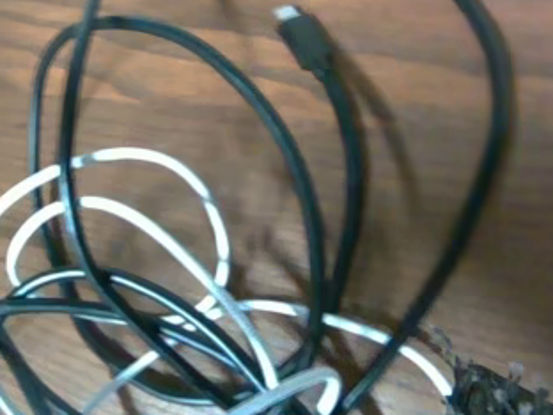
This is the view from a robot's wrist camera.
Prompt: Q: distance between point x=456, y=174 and point x=280, y=199?
A. 10.6 cm B. 20.7 cm C. 5.4 cm
Response: C

Prompt: At what distance from the camera does point x=123, y=410 appear?
A. 33.7 cm B. 19.9 cm C. 6.9 cm D. 11.8 cm
Response: B

Prompt: what depth is point x=280, y=199 at
A. 31.2 cm B. 48.6 cm C. 75.6 cm D. 20.1 cm
Response: D

Prompt: From the camera's viewpoint, is point x=527, y=408 closer in than point x=387, y=160?
A. No B. Yes
Response: B

Prompt: If I'm looking through this camera, how far away is point x=133, y=286?
A. 115.7 cm B. 63.6 cm C. 19.2 cm D. 35.0 cm
Response: C

